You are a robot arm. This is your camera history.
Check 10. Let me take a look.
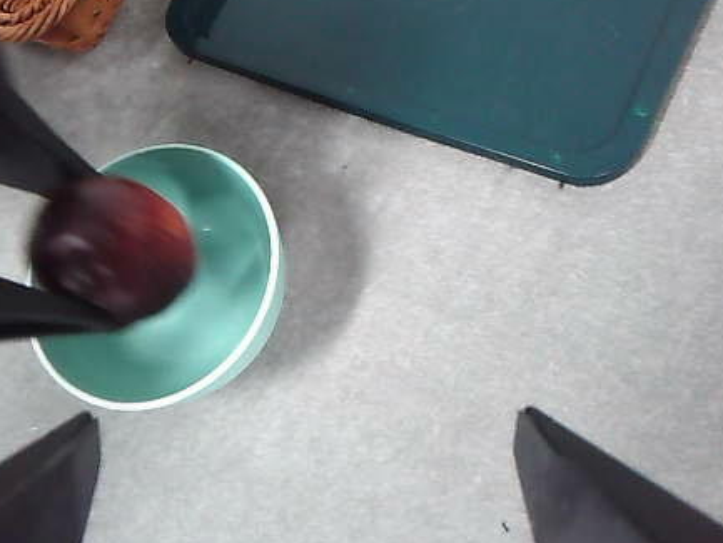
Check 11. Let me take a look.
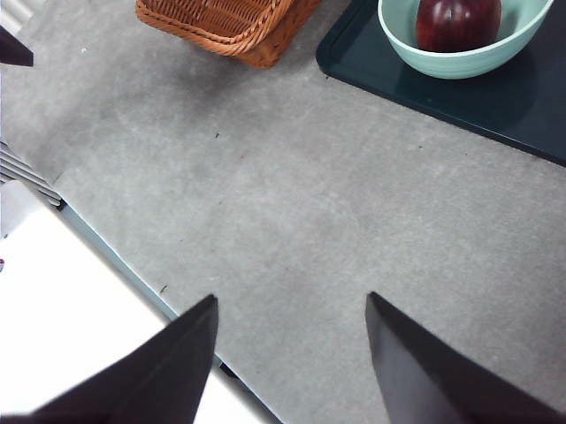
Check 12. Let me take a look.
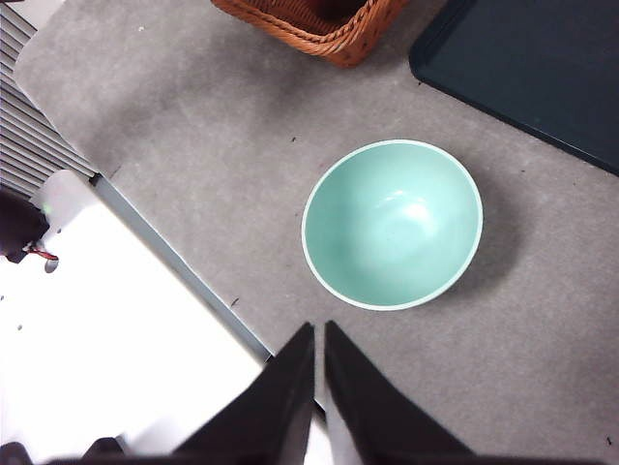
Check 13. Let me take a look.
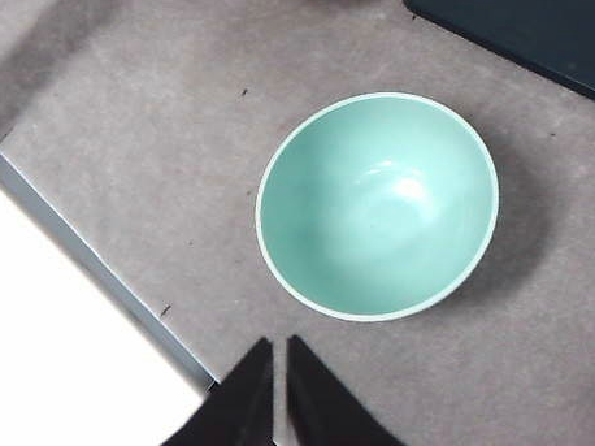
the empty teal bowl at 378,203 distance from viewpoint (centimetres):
34.5
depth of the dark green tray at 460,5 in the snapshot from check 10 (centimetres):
38.7
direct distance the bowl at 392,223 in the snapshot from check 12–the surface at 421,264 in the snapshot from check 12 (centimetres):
4.1
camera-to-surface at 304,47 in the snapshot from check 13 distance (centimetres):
40.2
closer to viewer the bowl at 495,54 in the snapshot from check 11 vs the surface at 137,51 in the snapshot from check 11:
bowl at 495,54 in the snapshot from check 11
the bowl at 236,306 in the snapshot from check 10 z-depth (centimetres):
36.0
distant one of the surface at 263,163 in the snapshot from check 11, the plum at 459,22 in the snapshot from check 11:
surface at 263,163 in the snapshot from check 11
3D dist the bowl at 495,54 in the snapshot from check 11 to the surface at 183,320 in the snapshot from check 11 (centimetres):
27.3
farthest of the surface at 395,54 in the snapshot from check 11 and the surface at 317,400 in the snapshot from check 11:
surface at 395,54 in the snapshot from check 11
